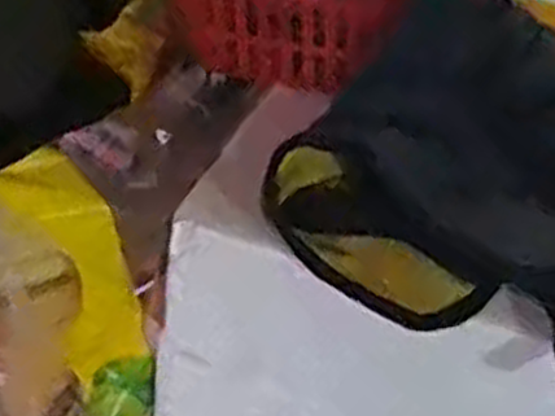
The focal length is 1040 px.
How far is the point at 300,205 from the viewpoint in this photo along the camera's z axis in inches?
18.28

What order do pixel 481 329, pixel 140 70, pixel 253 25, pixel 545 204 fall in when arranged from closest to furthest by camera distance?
pixel 481 329, pixel 545 204, pixel 253 25, pixel 140 70

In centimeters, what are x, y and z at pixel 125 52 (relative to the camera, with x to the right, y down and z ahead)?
(-9.1, -9.3, 62.4)

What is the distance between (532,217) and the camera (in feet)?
1.53

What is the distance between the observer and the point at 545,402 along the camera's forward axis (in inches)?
17.51

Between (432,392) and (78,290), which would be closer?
(432,392)

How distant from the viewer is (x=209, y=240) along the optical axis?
0.47 meters

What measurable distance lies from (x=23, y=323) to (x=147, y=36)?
0.20 meters

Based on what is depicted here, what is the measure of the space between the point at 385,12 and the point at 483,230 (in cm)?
12.4

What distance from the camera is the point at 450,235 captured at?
456 mm

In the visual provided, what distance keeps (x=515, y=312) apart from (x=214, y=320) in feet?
0.47

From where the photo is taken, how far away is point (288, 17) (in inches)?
20.82

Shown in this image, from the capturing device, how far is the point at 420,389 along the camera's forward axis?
0.47 metres

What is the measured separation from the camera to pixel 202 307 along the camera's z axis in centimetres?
49.2

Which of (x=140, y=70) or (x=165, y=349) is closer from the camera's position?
(x=165, y=349)

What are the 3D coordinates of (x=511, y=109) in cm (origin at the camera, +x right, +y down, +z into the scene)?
(11.2, -4.7, 49.7)

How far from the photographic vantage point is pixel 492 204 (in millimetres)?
471

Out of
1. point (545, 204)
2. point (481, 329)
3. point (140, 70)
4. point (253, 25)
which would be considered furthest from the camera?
point (140, 70)

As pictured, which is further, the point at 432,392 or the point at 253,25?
the point at 253,25

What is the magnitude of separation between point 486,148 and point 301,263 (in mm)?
111

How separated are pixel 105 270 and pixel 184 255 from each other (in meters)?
0.06

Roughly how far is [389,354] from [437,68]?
0.14 m

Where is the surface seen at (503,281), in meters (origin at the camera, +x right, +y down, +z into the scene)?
(0.098, 0.032, 0.446)
